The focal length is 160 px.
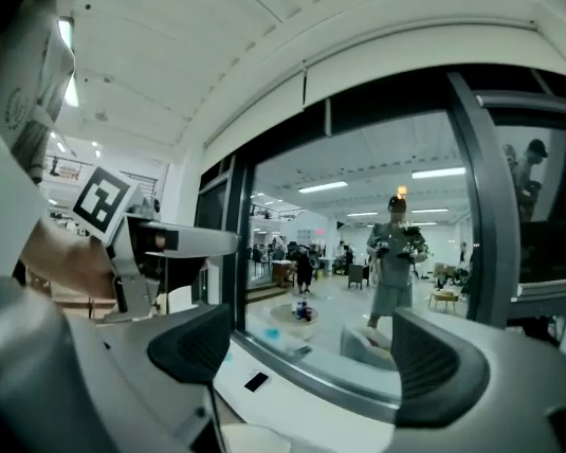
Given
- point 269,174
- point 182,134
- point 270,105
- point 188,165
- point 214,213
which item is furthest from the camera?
point 269,174

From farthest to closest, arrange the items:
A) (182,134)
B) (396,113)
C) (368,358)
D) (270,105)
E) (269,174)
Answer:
(269,174) → (182,134) → (270,105) → (368,358) → (396,113)

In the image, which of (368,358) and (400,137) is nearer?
(368,358)

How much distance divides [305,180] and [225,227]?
2894 mm

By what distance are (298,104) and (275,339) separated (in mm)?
1823

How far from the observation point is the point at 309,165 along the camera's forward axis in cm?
306.2

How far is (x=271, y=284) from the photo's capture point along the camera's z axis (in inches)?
165.38

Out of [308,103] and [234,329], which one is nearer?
[308,103]

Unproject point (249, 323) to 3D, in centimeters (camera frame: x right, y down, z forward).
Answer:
(-38.0, 100.5, 151.5)

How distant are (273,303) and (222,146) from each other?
10.009 ft

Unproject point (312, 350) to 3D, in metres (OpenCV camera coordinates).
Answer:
(0.207, 1.001, 1.058)

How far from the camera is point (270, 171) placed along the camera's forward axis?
137.65 inches

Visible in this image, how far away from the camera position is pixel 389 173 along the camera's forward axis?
8.369 feet

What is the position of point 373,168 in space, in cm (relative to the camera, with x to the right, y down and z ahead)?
(178.4, -118.1, 275.5)

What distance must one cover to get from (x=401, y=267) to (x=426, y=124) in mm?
1874

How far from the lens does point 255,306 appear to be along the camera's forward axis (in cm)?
303.1

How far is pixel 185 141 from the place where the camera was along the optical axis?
215.4 centimetres

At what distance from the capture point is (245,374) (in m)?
0.807

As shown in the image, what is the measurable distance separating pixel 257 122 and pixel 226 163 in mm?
648

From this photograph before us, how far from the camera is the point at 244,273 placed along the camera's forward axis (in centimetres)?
143.8

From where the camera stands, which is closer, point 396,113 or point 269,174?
point 396,113

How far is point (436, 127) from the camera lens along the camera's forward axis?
130.3 centimetres

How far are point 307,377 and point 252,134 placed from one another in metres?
1.738
